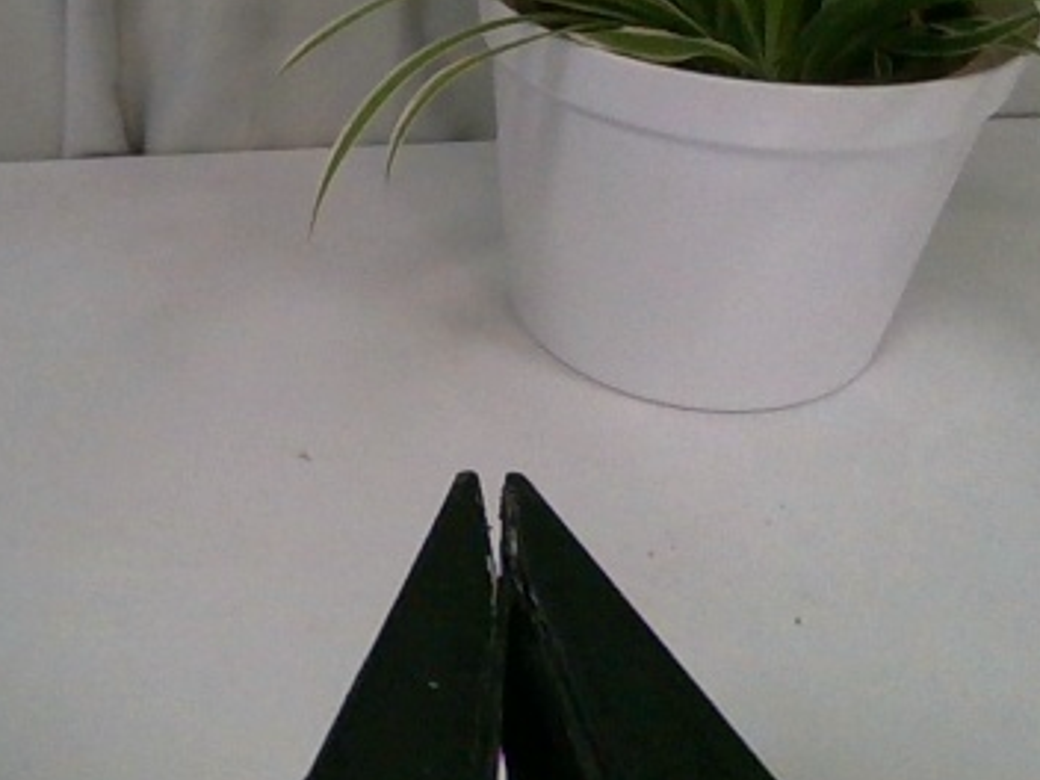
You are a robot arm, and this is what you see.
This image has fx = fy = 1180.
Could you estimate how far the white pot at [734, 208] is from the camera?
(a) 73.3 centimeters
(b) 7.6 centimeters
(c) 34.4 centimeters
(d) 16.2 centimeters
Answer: (c)
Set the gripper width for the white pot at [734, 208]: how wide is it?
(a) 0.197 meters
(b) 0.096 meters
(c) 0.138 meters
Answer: (c)
